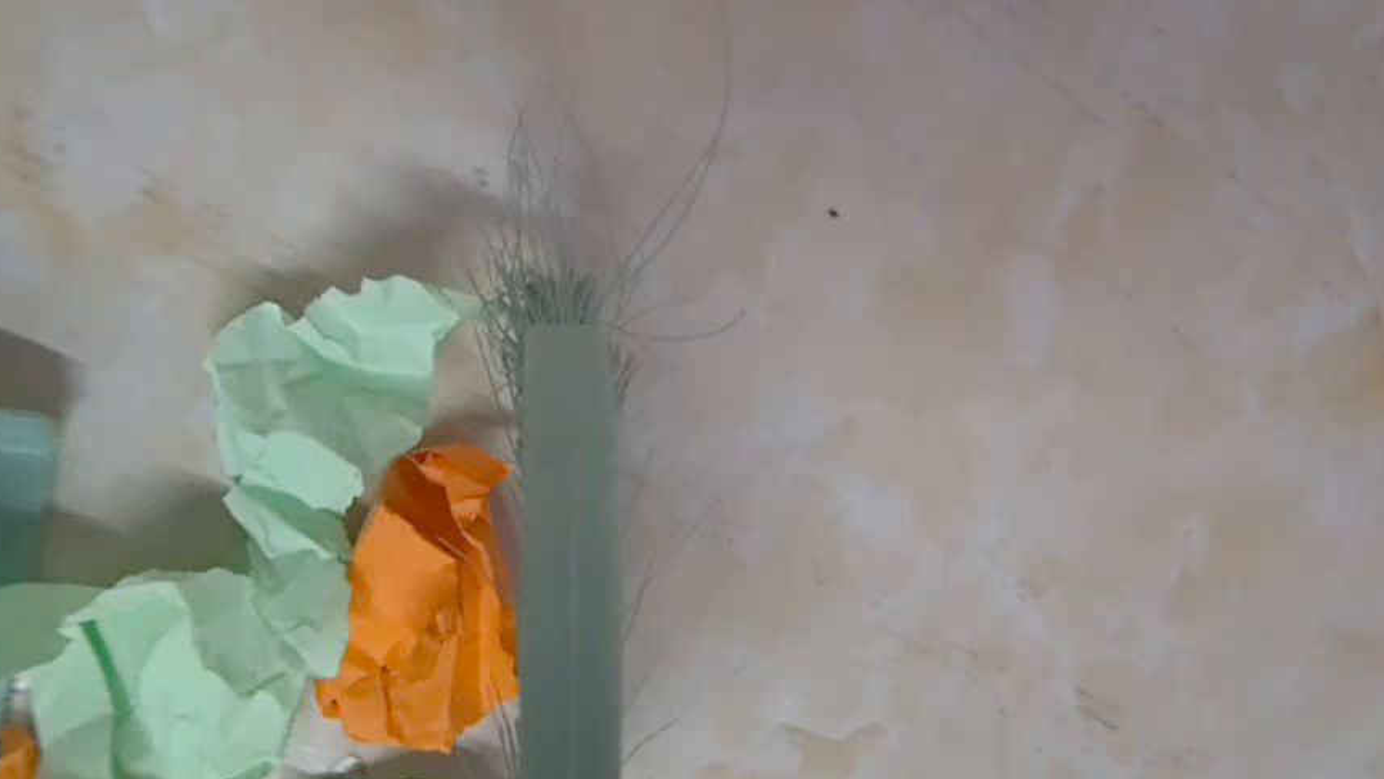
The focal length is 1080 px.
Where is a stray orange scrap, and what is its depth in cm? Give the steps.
Position in the image: (429, 668)
Opposite edges: (417, 452), (417, 749)
Span in the image = 749 - 452 = 297 px
Physical span ≈ 5.8 cm
Distance = focal length · physical span / span in the image = 1080 · 5.8 / 297 = 21.1 cm
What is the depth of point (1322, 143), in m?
0.261
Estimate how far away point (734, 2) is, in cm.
21.8
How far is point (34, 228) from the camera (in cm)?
19.7
